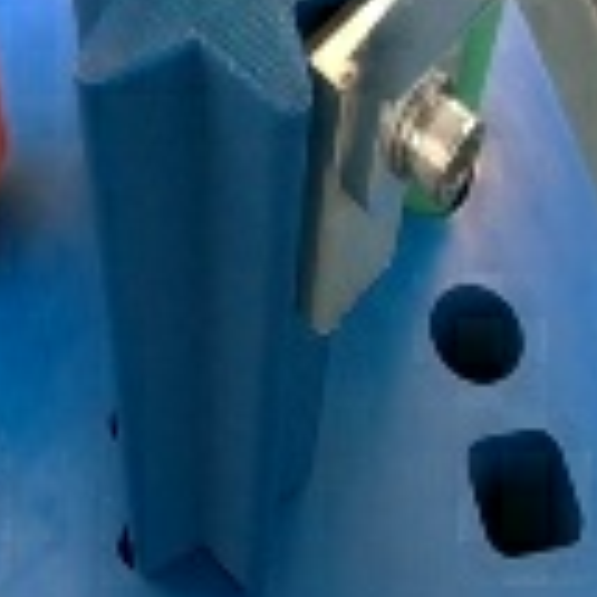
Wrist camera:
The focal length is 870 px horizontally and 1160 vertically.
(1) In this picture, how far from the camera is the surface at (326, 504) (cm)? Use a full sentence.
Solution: Looking through the camera, the surface at (326, 504) is about 19.3 centimetres away.
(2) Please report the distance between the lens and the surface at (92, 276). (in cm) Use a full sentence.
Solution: The range from the camera to the surface at (92, 276) is 21.6 centimetres.
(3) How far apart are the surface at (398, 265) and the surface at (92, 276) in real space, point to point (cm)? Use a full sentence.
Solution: The Euclidean distance from the surface at (398, 265) to the surface at (92, 276) measures 7.8 centimetres.
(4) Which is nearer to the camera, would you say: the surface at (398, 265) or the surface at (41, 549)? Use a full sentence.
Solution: Between the surface at (398, 265) and the surface at (41, 549), the lens is nearest to the surface at (41, 549).
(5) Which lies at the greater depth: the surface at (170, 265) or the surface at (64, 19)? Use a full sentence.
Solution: Of the surface at (170, 265) and the surface at (64, 19), the camera is farther from the surface at (64, 19).
